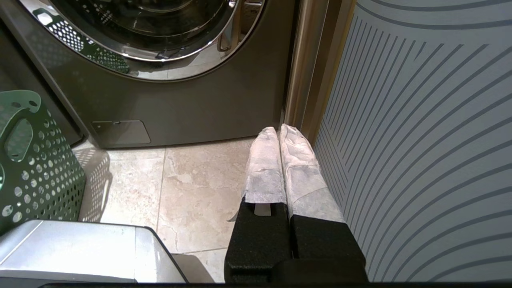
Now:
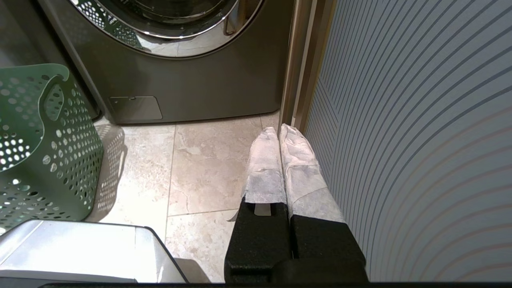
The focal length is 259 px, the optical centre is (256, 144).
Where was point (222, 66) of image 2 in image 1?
[215, 88]
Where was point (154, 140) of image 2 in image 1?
[141, 166]
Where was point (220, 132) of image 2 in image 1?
[214, 156]
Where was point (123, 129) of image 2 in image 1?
[108, 154]
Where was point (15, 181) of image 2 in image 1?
out of view
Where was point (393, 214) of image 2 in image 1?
out of view
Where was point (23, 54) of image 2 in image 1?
out of view
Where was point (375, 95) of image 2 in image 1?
[405, 175]
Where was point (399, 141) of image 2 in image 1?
[443, 252]
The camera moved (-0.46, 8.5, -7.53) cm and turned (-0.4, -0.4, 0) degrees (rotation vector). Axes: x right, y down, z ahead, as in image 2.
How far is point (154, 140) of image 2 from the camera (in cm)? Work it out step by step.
Same point in image 1: (141, 166)
Lens distortion: small
Corrected for the turn = (141, 166) rotated by (0.4, 0.4, 0) degrees = (143, 164)
Disparity in y = 164 − 140 = 24 px
Pixels from centre = 164 − 144 = 20 px
Depth = (focal length × move down − pixels from centre × move ahead) ÷ disparity = (259 × 8.5 − 20 × (-7.53)) ÷ 24 = (2201.5 − (-150.6)) ÷ 24 = 2352.1 ÷ 24 = 98.0 cm
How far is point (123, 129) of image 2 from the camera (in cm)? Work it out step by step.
Same point in image 1: (108, 154)
Lens distortion: small
Corrected for the turn = (108, 154) rotated by (0.4, 0.4, 0) degrees = (110, 152)
Disparity in y = 152 − 129 = 23 px
Pixels from centre = 152 − 144 = 8 px
Depth = (focal length × move down − pixels from centre × move ahead) ÷ disparity = (259 × 8.5 − 8 × (-7.53)) ÷ 23 = (2201.5 − (-60.24)) ÷ 23 = 2261.74 ÷ 23 = 98.3 cm
